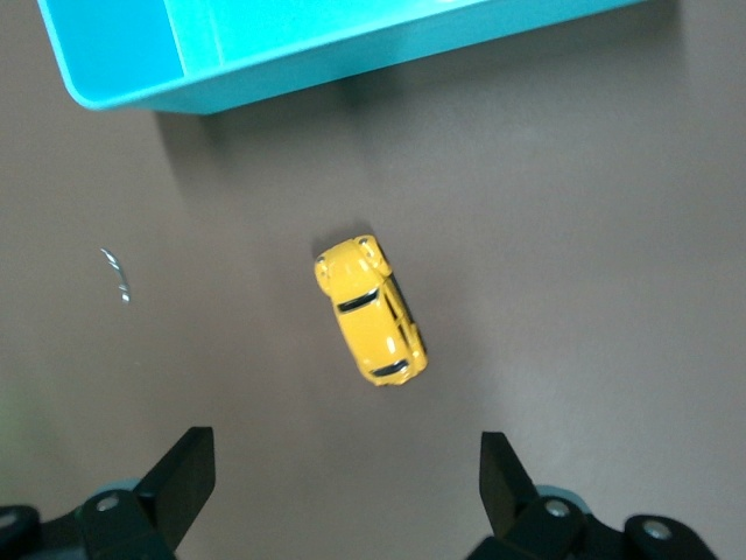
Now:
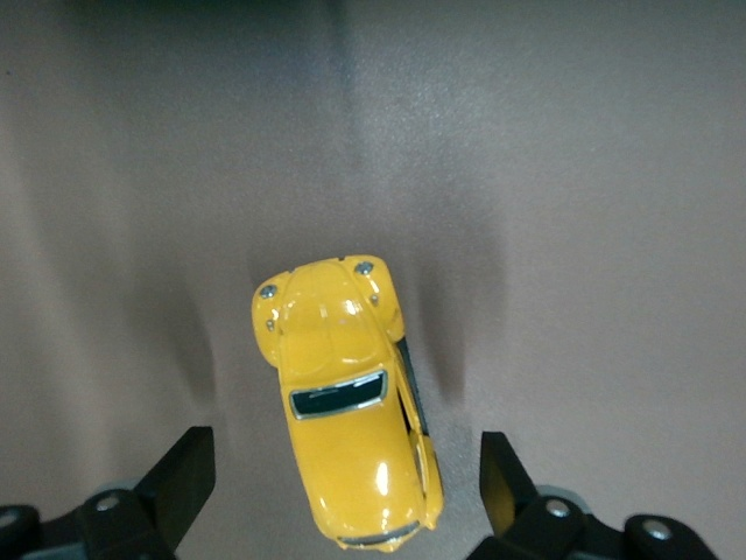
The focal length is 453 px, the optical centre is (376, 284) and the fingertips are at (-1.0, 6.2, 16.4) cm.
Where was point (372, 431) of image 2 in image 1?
[375, 319]
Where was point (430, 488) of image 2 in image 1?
[413, 348]
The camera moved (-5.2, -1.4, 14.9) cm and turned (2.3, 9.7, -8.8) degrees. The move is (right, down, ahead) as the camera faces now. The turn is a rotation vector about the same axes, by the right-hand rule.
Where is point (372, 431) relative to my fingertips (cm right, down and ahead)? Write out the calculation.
Same point in image 1: (375, 319)
Lens distortion: small
Without the rotation = (375, 319) rotated by (-2.3, -9.7, 8.8) degrees = (291, 331)
Parallax in y = 331 − 431 = -100 px
Pixels from centre = 331 − 284 = 47 px
Depth = (focal length × move down − pixels from centre × move ahead) / parallax = (453 × (-1.4) − 47 × 14.9) / (-100) = (-634.2 − 700.3) / (-100) = -1334.5 / (-100) = 13.3 cm
Right of the camera = (x − centre x) × depth / focal length = (372 − 376) × 13.3 / 453 = -0.1 cm
Down from the camera = (y − centre y) × depth / focal length = (431 − 284) × 13.3 / 453 = 4.3 cm
From the fingertips = (right, down, depth) − fingertips = (-0.1, 4.3, 13.3) − (-1.0, 6.2, 16.4) = (0.9, -1.9, -3.1) cm
Between the fingers? no
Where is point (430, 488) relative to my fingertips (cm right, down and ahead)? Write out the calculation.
Same point in image 1: (413, 348)
Lens distortion: small
Without the rotation = (413, 348) rotated by (-2.3, -9.7, 8.8) degrees = (325, 366)
Parallax in y = 366 − 488 = -122 px
Pixels from centre = 366 − 284 = 82 px
Depth = (focal length × move down − pixels from centre × move ahead) / parallax = (453 × (-1.4) − 82 × 14.9) / (-122) = (-634.2 − 1221.8) / (-122) = -1856 / (-122) = 15.2 cm
Right of the camera = (x − centre x) × depth / focal length = (430 − 376) × 15.2 / 453 = 1.8 cm
Down from the camera = (y − centre y) × depth / focal length = (488 − 284) × 15.2 / 453 = 6.8 cm
From the fingertips = (right, down, depth) − fingertips = (1.8, 6.8, 15.2) − (-1.0, 6.2, 16.4) = (2.8, 0.6, -1.2) cm
Between the fingers? maybe
